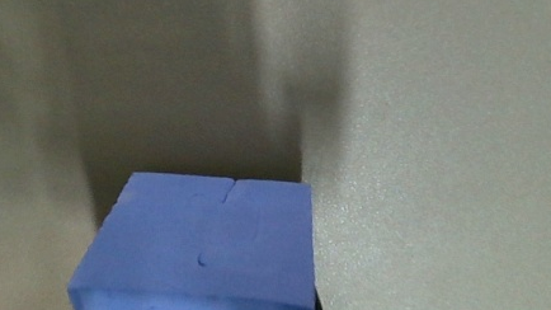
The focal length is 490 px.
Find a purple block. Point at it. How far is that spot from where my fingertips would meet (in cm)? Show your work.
Where the fingertips would meet: pixel (206, 301), depth ≈ 16.4 cm
Purple block: pixel (192, 286), depth ≈ 12.1 cm
Ahead = object depth - fingertip depth = 12.1 - 16.4 = -4.3 cm
Right of the fingertips ≈ -0.1 cm
Down from the fingertips ≈ -2.0 cm
Total distance = sqrt(ahead^2 + right^2 + down^2) = sqrt((-4.3)^2 + (-0.1)^2 + (-2.0)^2) = 4.7 cm
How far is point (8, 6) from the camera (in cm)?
16.4
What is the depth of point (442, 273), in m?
0.190
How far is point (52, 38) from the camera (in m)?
0.167
